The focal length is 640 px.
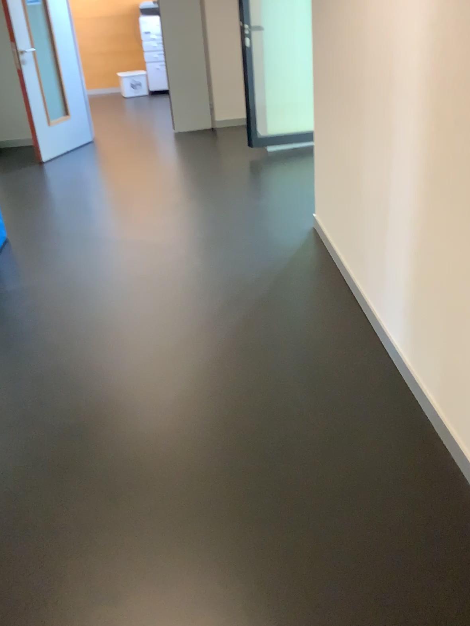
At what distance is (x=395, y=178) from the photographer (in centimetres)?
243

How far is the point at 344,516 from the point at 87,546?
80 cm

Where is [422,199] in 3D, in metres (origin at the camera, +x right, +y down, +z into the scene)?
(0.65, -0.39, 2.17)

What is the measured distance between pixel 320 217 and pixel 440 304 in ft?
5.96

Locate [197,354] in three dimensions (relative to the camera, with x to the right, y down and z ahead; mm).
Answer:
(-167, 188, 2868)

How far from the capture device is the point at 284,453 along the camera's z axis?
7.38 ft

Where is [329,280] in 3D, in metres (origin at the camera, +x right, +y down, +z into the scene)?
(0.51, -0.18, 3.42)

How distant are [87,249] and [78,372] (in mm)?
1469

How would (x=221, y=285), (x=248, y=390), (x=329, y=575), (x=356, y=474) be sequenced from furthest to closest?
1. (x=221, y=285)
2. (x=248, y=390)
3. (x=356, y=474)
4. (x=329, y=575)

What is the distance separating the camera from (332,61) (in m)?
3.21

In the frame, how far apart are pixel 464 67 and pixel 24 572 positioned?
192 cm

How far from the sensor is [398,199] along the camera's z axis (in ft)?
7.93

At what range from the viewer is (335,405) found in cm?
247

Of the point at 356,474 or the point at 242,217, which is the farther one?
the point at 242,217

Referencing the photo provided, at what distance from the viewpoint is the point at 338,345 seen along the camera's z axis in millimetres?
2842

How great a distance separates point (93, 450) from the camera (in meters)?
2.34

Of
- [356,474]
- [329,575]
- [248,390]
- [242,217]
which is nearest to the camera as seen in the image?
[329,575]

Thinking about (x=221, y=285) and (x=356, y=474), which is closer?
(x=356, y=474)

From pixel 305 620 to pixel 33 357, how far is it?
1820 millimetres

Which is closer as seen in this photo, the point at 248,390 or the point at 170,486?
the point at 170,486

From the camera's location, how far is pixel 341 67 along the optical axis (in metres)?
3.03

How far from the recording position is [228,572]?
1821mm

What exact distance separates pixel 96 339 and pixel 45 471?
0.91 meters
